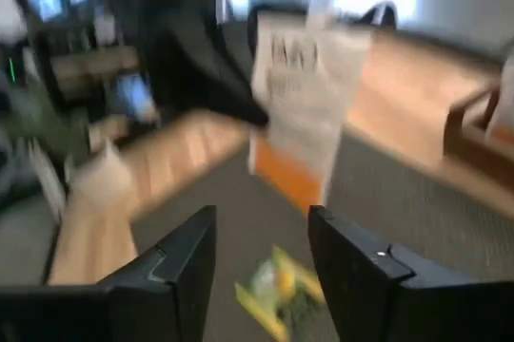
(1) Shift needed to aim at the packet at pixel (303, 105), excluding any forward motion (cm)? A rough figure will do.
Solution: right by 2 centimeters, up by 3 centimeters
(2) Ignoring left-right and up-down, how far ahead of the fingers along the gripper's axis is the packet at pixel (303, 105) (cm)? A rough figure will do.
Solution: approx. 5 centimeters
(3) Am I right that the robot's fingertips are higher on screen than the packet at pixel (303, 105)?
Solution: no
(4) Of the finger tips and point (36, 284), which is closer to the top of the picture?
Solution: the finger tips
